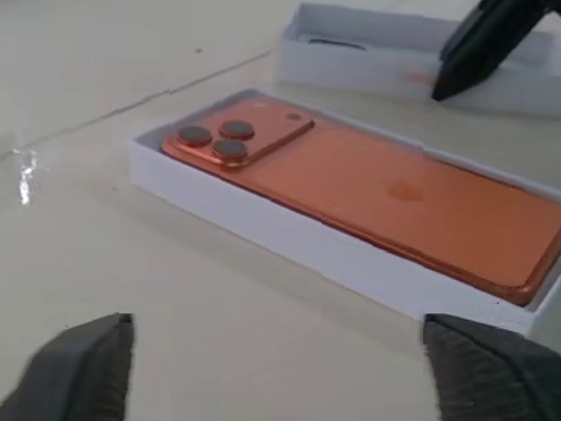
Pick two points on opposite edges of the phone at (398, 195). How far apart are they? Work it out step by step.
Real size ≈ 16.7 cm
Opposite edges: (205, 115), (555, 261)
Size in the image = √((555 - 205)² + (261 - 115)²) = 379 px
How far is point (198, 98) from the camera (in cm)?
36.9
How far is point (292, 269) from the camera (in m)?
0.24
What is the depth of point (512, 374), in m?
0.07
